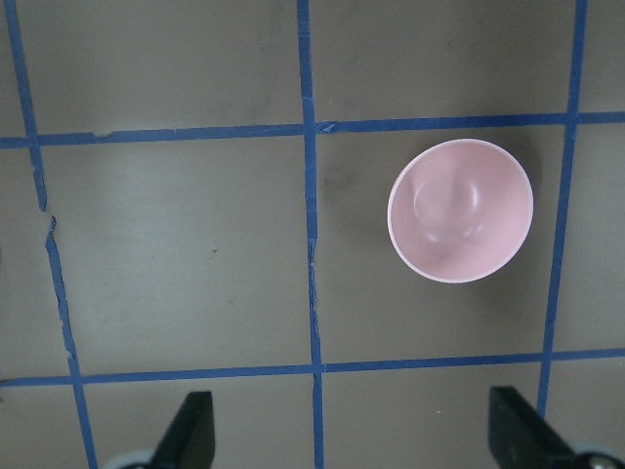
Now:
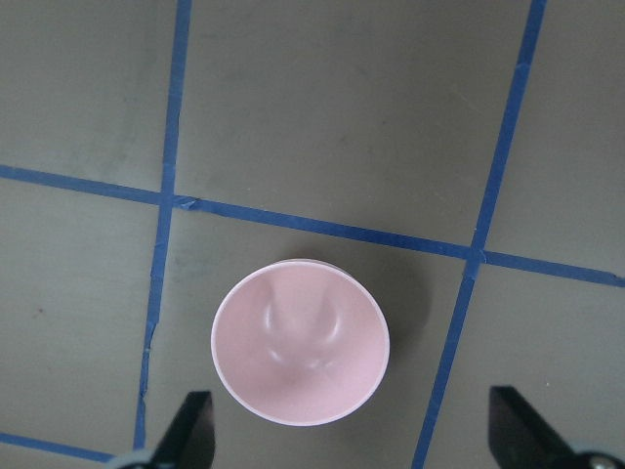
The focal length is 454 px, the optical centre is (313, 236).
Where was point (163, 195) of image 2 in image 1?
[306, 125]
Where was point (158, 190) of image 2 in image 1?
[301, 121]
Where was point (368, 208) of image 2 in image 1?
[479, 98]
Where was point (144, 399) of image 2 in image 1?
[314, 309]
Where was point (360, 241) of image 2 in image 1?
[476, 128]
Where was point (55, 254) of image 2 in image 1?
[221, 198]
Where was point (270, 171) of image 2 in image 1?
[393, 84]
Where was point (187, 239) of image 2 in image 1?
[331, 159]
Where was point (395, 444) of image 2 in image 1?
[531, 297]
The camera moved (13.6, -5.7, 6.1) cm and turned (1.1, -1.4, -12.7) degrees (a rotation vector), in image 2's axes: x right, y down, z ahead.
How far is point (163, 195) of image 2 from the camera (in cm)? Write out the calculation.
Match in image 1: (306, 125)
Lens distortion: small
With the camera's turn undone = (306, 125) rotated by (-1.1, 1.4, 12.7) degrees = (341, 136)
Disparity in x = 341 - 163 = 178 px
Pixels from centre = 341 - 313 = 28 px
Depth = (focal length · move right - pixels from centre · move ahead) / disparity = (454 · 13.6 - 28 · 6.1) / 178 = (6174.4 - 170.8) / 178 = 6003.6 / 178 = 33.7 cm
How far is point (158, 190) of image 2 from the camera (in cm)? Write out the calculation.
Match in image 1: (301, 121)
Lens distortion: small
With the camera's turn undone = (301, 121) rotated by (-1.1, 1.4, 12.7) degrees = (337, 132)
Disparity in x = 337 - 158 = 179 px
Pixels from centre = 337 - 313 = 24 px
Depth = (focal length · move right - pixels from centre · move ahead) / disparity = (454 · 13.6 - 24 · 6.1) / 179 = (6174.4 - 146.4) / 179 = 6028 / 179 = 33.7 cm
